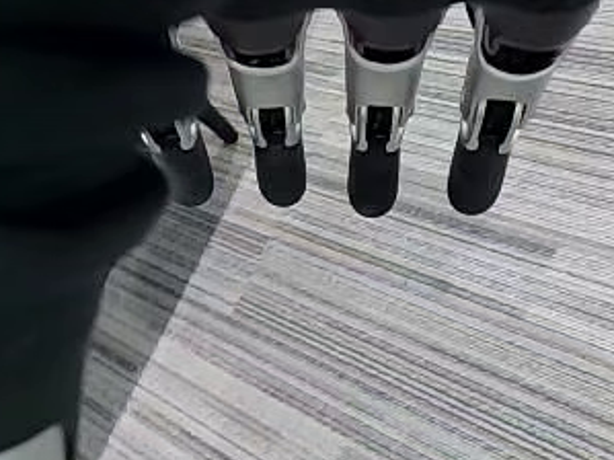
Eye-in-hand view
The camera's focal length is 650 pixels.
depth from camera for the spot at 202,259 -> about 85.0 centimeters
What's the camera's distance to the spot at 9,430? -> about 6.5 centimeters
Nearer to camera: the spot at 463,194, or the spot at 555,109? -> the spot at 463,194
